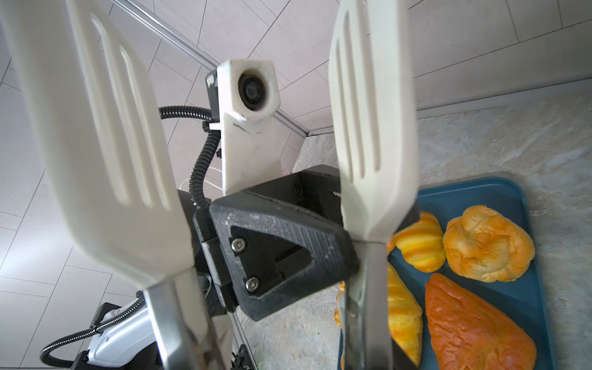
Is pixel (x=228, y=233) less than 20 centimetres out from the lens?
yes
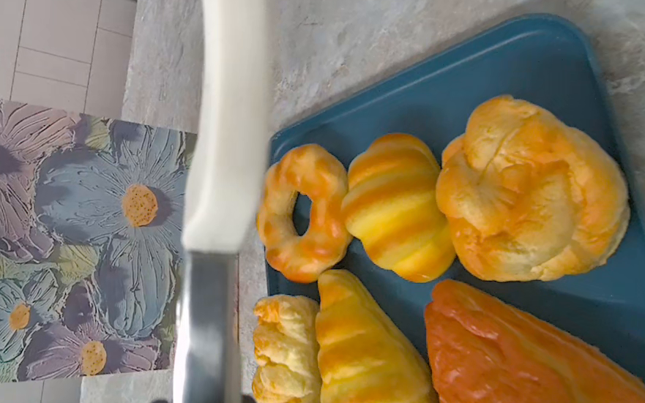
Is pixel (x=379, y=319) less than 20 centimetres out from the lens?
no
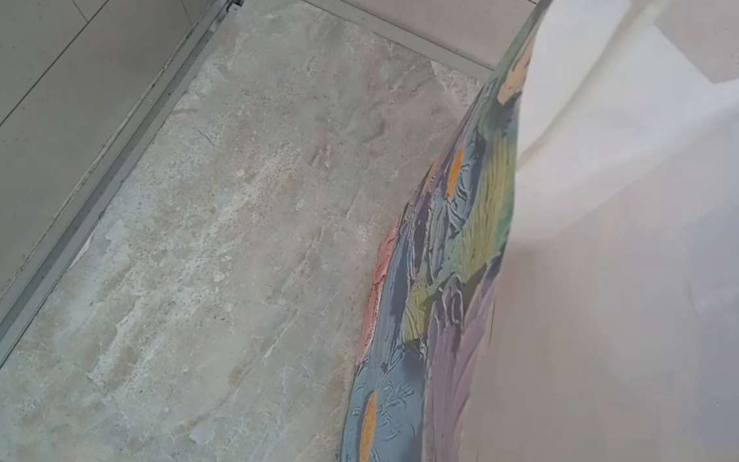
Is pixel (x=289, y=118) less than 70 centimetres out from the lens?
yes
